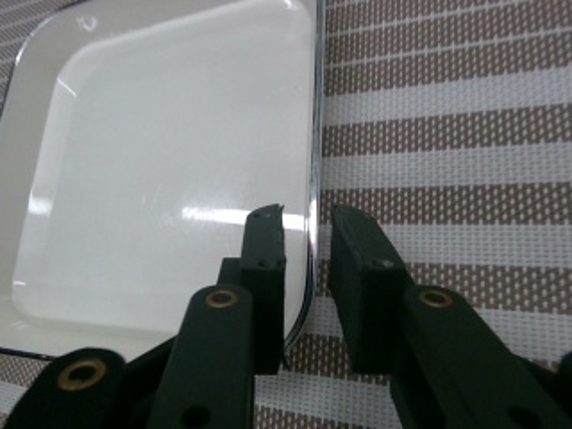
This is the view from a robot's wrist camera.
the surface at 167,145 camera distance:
15.7 centimeters.
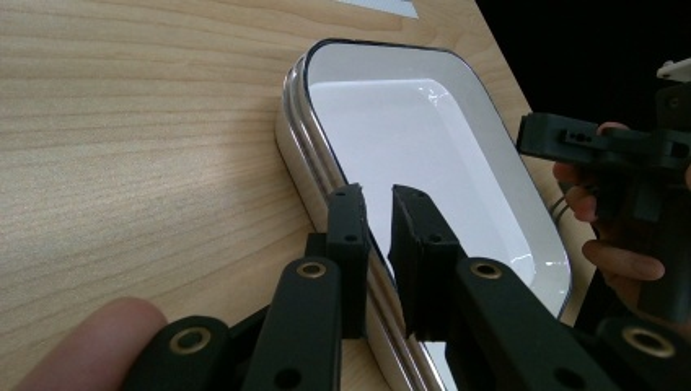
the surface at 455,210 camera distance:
19.9 centimeters.
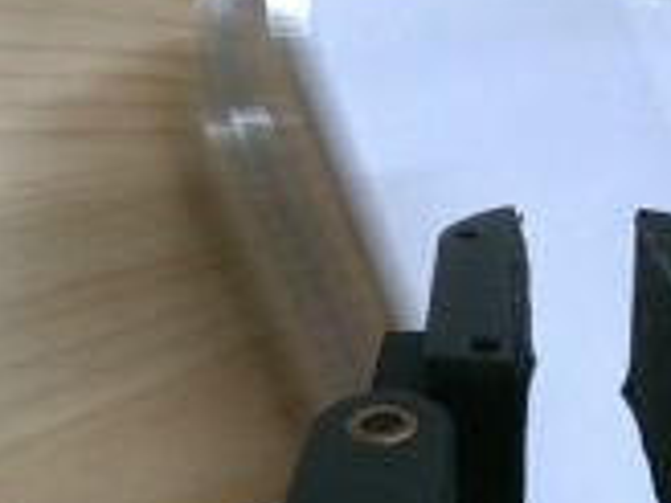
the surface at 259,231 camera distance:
14.2 centimeters.
